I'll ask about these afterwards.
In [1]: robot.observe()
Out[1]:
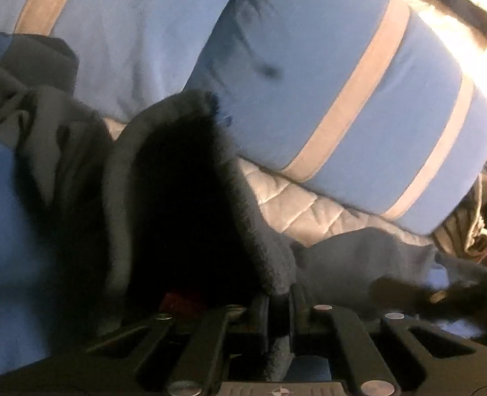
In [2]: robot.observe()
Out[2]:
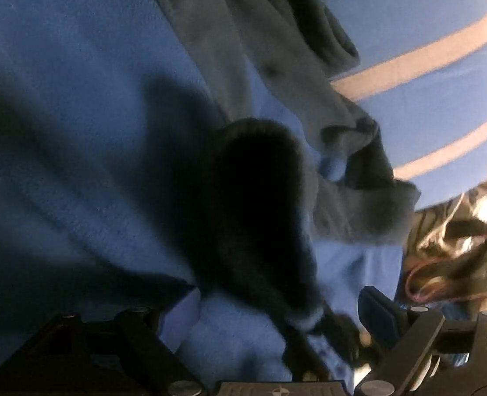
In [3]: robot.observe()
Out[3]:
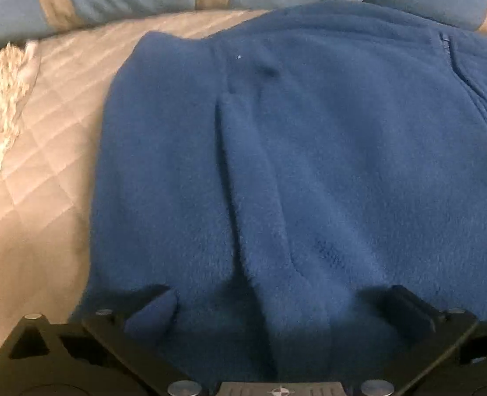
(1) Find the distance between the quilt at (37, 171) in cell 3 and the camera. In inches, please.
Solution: 9.3
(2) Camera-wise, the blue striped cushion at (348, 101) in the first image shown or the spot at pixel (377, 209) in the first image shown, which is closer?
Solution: blue striped cushion at (348, 101) in the first image shown
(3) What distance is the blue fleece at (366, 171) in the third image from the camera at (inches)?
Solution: 6.4
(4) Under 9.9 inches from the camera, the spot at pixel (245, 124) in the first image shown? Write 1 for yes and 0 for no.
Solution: 0
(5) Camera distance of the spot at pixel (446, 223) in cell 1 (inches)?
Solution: 23.9
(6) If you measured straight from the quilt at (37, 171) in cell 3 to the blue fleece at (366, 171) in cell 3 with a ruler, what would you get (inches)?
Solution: 9.8
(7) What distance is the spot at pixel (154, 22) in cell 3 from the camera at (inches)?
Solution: 13.9
